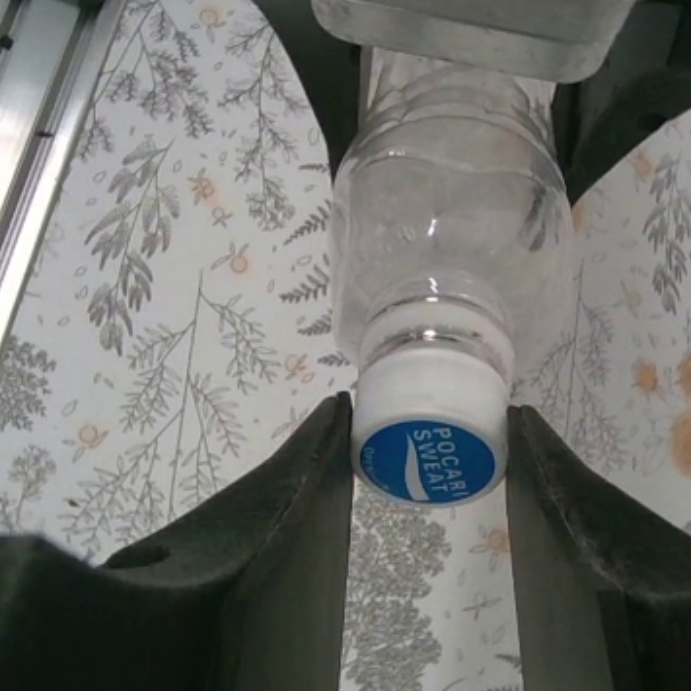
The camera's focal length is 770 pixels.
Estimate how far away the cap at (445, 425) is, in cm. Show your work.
Physical span ≈ 2.7 cm
Edge pixels: (352, 422), (506, 427)
Span in the image = √((506 − 352)² + (427 − 422)²) = 154 px
Distance from the camera = focal length × physical span ÷ span in the image = 770 × 2.7 ÷ 154 = 13.5 cm
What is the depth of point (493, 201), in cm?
16.6
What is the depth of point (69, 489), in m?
0.339
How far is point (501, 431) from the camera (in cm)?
13.5
